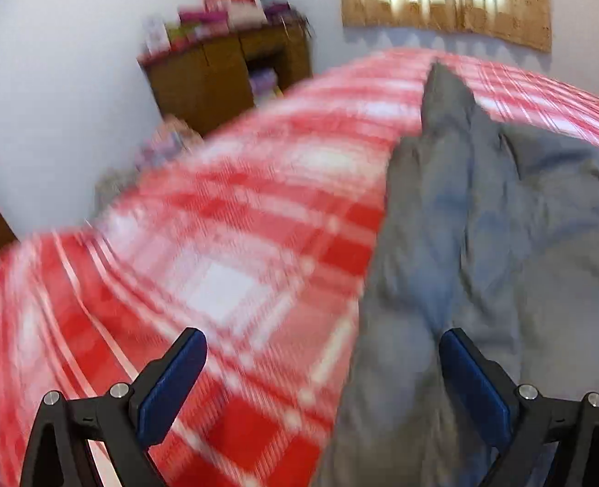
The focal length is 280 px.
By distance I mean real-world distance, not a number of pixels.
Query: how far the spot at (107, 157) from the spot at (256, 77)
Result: about 1.11 m
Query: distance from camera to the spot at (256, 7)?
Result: about 1.45 m
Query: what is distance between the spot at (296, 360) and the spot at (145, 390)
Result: about 0.08 m
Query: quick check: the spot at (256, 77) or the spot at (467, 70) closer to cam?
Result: the spot at (467, 70)
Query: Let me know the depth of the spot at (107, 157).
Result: about 1.41 m
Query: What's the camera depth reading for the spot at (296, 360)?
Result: about 0.14 m
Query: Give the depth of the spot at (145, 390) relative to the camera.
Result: about 0.07 m
